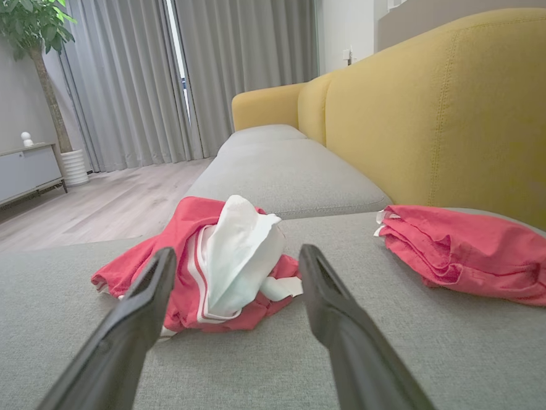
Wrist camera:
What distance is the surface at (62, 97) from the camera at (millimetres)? 3412 millimetres
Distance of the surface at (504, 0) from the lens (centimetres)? 85 centimetres
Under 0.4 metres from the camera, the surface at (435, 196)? no
